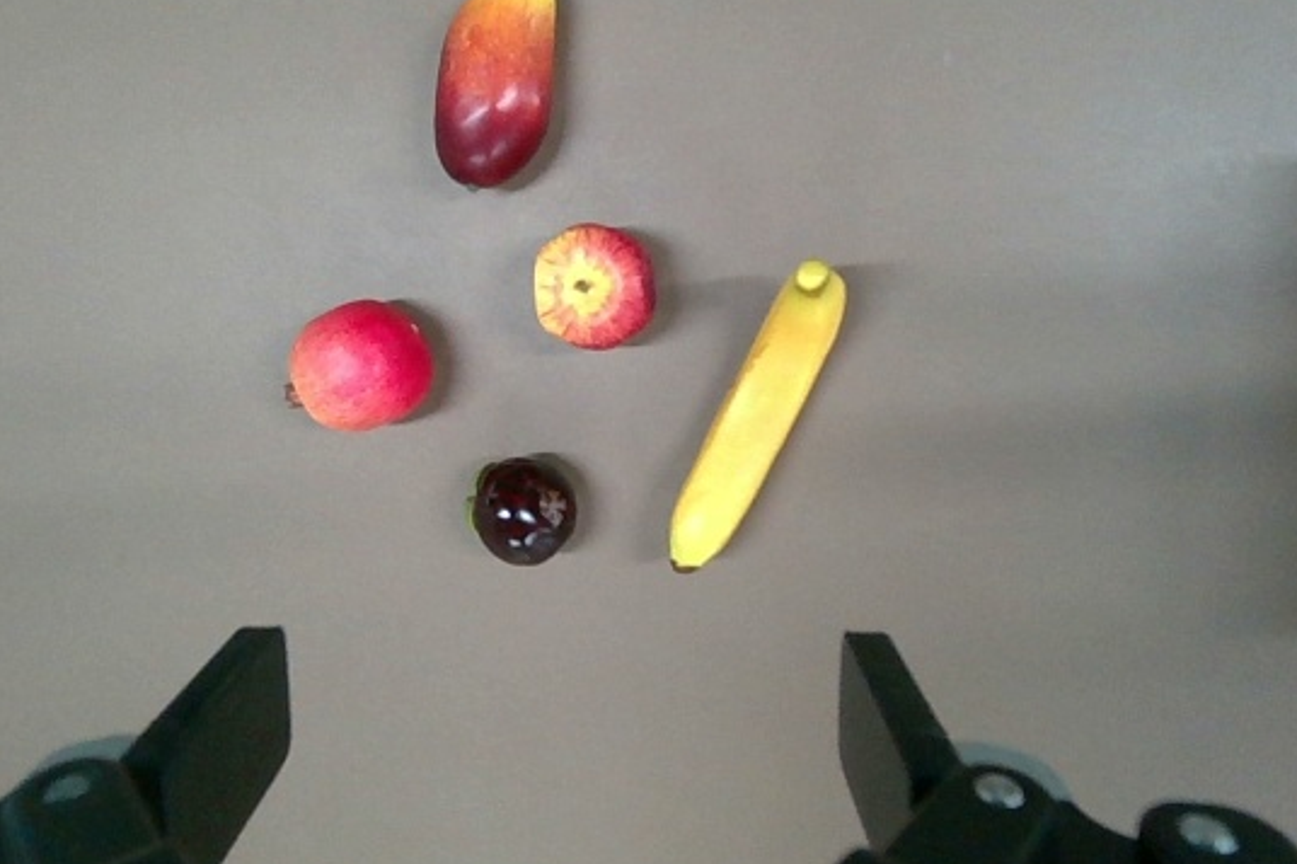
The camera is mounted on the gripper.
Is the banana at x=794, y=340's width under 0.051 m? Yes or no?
yes
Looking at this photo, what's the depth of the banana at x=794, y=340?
That's 49.9 cm.
